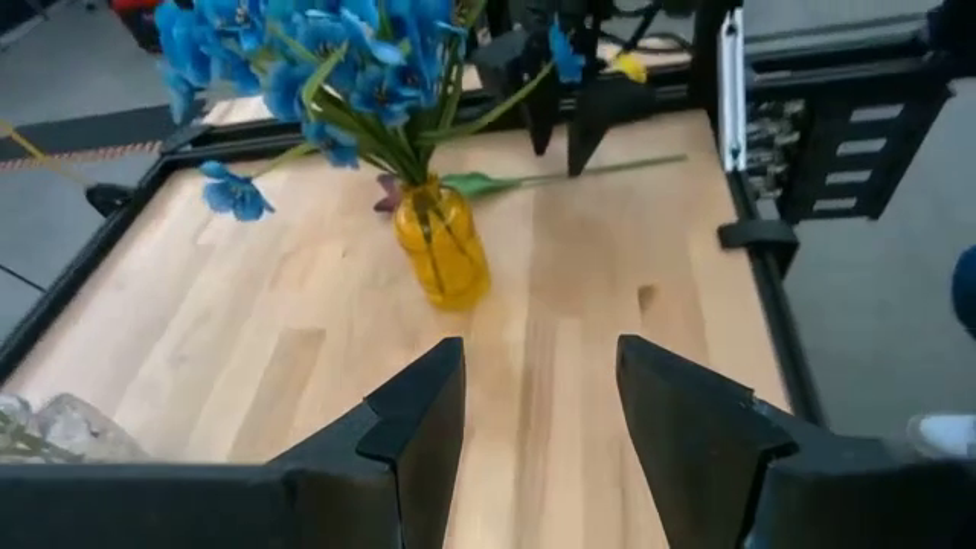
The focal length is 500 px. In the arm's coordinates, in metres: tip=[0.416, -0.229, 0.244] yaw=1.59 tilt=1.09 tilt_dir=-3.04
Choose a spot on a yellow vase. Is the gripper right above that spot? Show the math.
Yellow vase: pixel (439, 252)
Going straight down, the gripper lands: below the picture
Gap right in the picture ≈ -0.080 m
Gap up in the picture ≈ 0.218 m
Picture right, in the arm's axes = (cos(yaw), sin(yaw)) = (cos(1.59), sin(1.59)) = (-0.019, 1.000)
Picture up, in the arm's axes = (-sin(yaw), cos(yaw)) = (-1.000, -0.019)
Move = gap right × picture right + gap up × picture up = -0.080 × (-0.019, 1.000) + 0.218 × (-1.000, -0.019) = (-0.216, -0.084) m
Target = tip + move = (0.416, -0.229) + (-0.216, -0.084) = (0.200, -0.313) m
Length of the move = √((-0.216)² + (-0.084)²) = 0.232 m
Lined up (within 0.02 m)? 0.232 ≥ 0.02, so no
